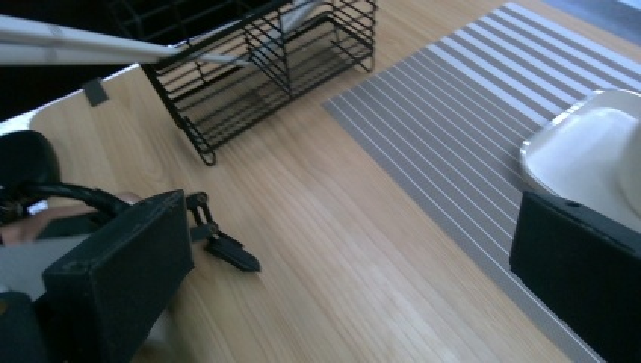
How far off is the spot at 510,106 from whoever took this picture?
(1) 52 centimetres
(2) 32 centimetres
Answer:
(2)
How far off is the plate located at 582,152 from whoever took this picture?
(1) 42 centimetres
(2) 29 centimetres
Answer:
(2)
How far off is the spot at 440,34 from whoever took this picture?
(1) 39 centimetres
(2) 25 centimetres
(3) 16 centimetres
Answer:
(1)
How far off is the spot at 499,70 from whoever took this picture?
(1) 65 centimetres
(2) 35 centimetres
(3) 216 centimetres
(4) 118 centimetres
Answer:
(2)
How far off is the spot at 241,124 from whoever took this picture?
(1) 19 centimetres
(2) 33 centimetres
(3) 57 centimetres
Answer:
(2)
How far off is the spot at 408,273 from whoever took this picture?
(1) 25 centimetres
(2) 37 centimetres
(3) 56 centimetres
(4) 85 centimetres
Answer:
(1)
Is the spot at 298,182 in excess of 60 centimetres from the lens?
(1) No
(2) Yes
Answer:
(1)
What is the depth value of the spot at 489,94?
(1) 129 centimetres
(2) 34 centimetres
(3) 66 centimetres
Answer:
(2)
